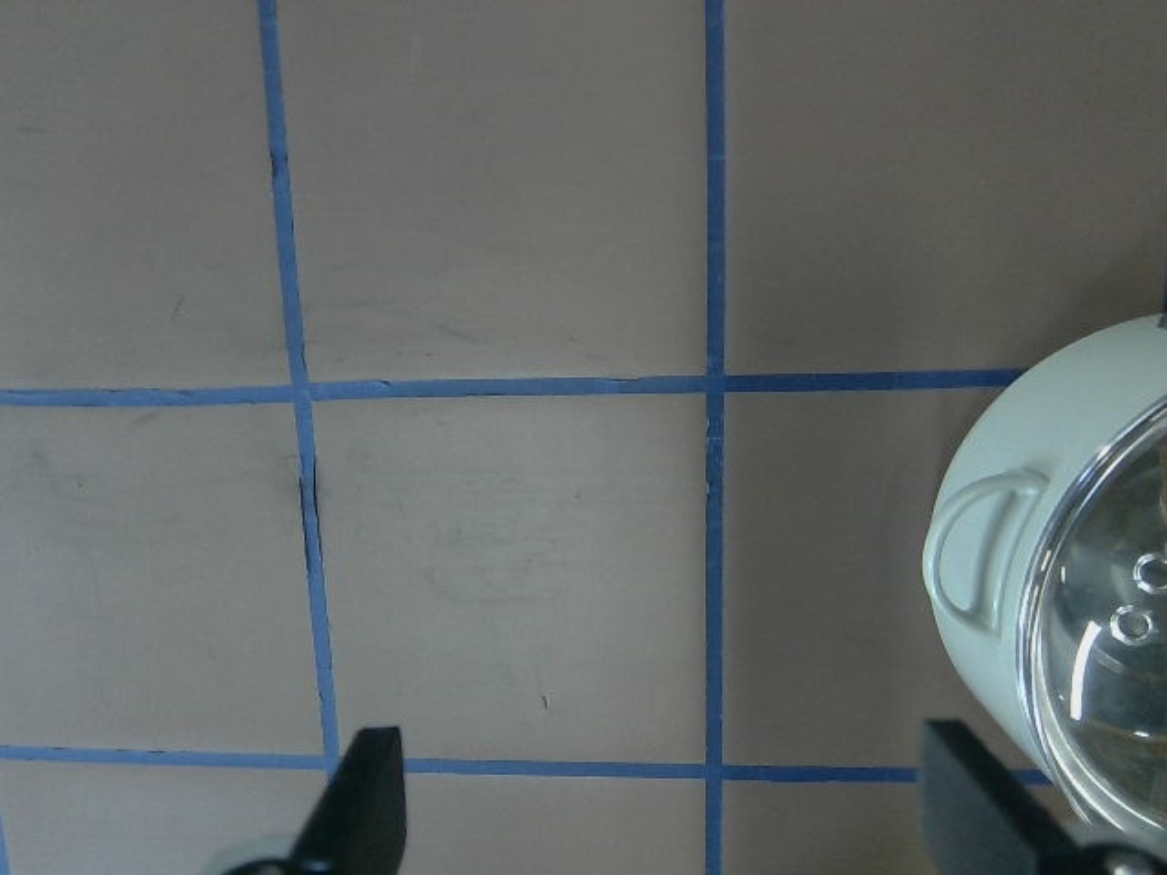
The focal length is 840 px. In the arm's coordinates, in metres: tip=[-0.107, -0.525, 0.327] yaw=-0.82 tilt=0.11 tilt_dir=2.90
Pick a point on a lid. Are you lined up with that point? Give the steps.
Lid: at (1096, 611)
Going straight down, the gripper lands at: (664, 445)
Offset right in the picture ≈ 0.218 m
Offset up in the picture ≈ -0.076 m
Picture right, in the arm's axes = (cos(yaw), sin(yaw)) = (cos(-0.82), sin(-0.82)) = (0.682, -0.731)
Picture up, in the arm's axes = (-sin(yaw), cos(yaw)) = (0.731, 0.682)
Move = offset right × picture right + offset up × picture up = 0.218 × (0.682, -0.731) + (-0.076) × (0.731, 0.682) = (0.093, -0.211) m
Target = tip + move = (-0.107, -0.525) + (0.093, -0.211) = (-0.014, -0.736) m
Distance to move = √(0.093² + (-0.211)²) = 0.231 m
Lined up (within 0.02 m)? 0.231 ≥ 0.02, so no
